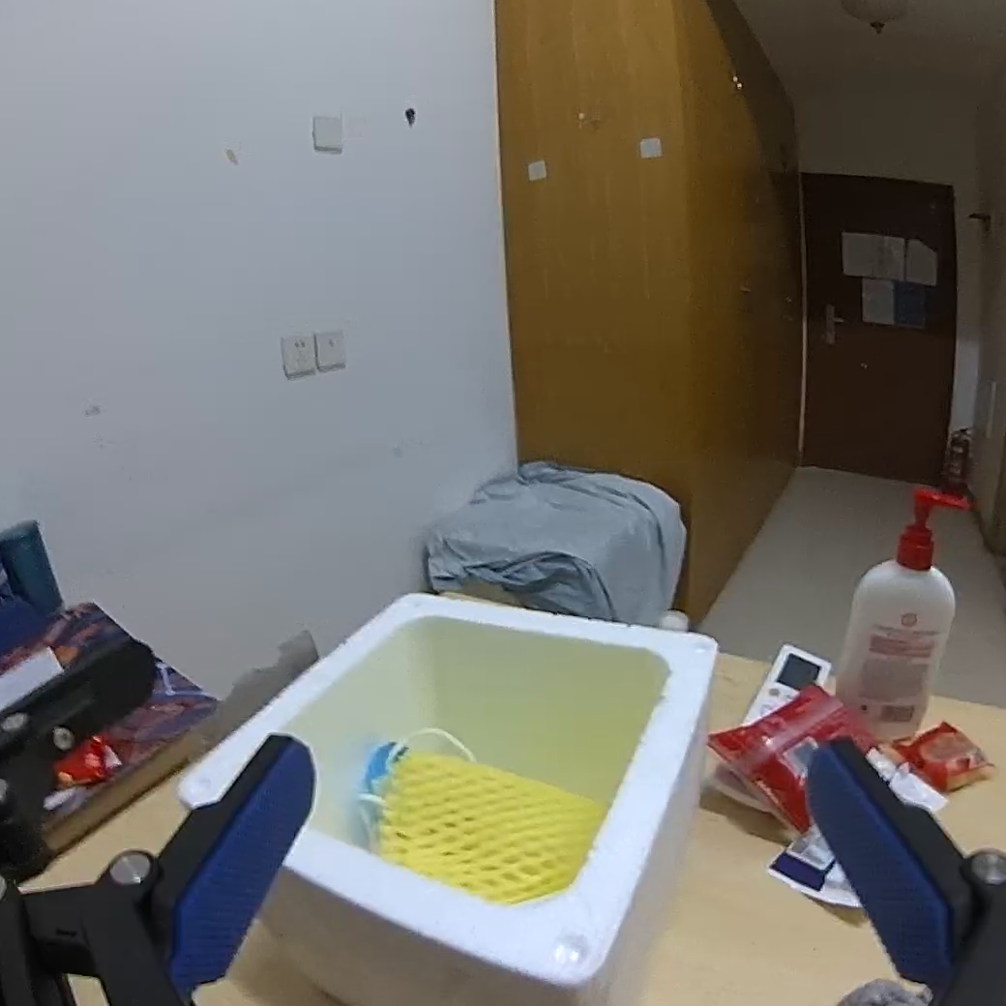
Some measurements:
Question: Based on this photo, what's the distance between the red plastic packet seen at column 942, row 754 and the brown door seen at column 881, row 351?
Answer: 377.3 centimeters

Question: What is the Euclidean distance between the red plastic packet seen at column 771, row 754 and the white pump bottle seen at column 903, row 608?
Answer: 14.0 centimeters

